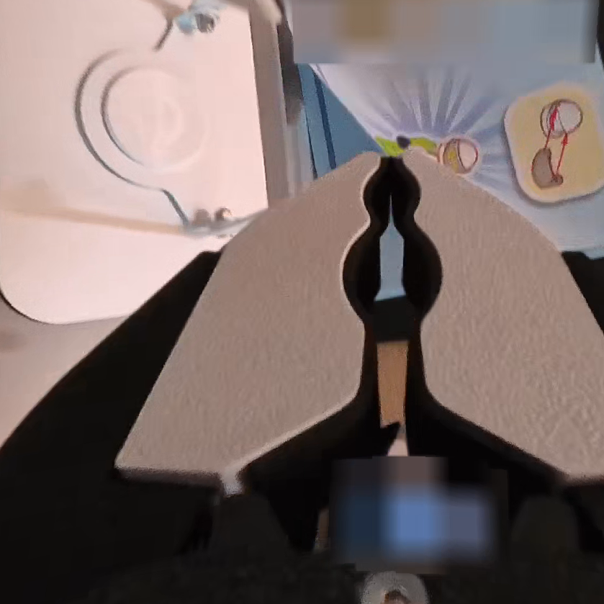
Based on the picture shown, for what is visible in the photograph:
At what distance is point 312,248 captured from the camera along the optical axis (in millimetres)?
98

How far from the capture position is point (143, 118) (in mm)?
344

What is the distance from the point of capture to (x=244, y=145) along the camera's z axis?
394 millimetres

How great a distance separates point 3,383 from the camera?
314 mm

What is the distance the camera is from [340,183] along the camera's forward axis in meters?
0.111

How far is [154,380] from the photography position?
0.081 meters

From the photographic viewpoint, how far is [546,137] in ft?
0.567

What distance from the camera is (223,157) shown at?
38.4cm
